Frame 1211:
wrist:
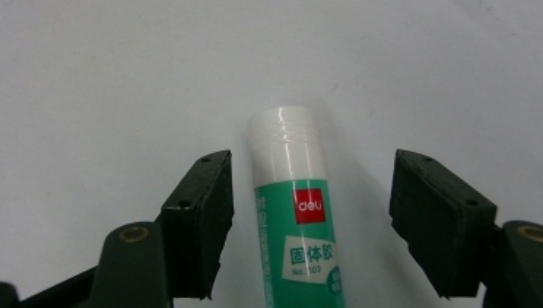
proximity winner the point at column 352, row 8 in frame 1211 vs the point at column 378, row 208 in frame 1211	the point at column 378, row 208 in frame 1211
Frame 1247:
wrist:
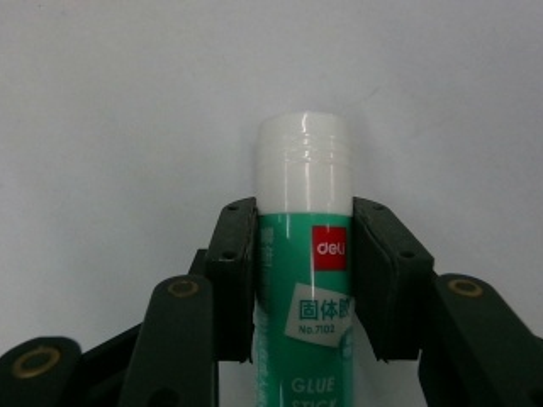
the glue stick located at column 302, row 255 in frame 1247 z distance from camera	8cm
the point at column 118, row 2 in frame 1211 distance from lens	15cm
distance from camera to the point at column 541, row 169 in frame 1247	11cm
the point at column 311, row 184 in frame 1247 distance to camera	9cm
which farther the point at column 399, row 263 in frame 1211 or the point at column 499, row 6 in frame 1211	the point at column 499, row 6 in frame 1211
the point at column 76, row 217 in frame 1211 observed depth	13cm
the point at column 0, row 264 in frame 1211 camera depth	12cm
